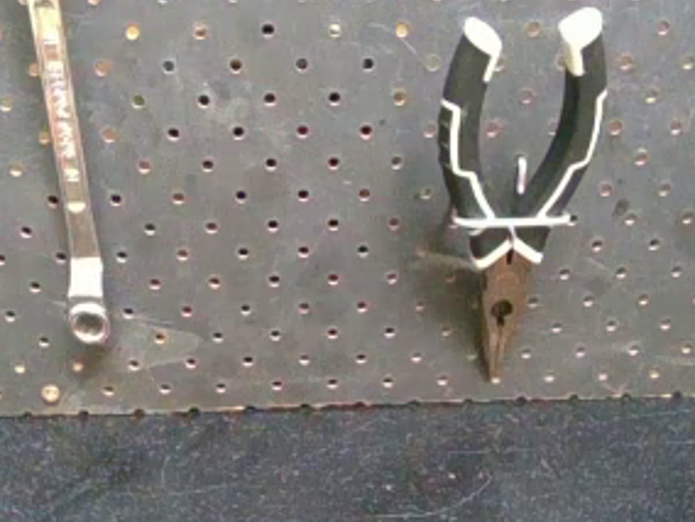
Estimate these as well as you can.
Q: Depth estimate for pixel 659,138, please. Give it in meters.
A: 0.342 m.
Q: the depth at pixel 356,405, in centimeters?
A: Close to 37.5 cm.
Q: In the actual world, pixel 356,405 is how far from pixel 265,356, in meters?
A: Best guess: 0.050 m.
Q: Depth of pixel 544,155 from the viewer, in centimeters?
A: Approximately 33.9 cm.
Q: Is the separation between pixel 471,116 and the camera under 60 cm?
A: Yep
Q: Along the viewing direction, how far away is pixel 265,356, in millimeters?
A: About 362 mm.
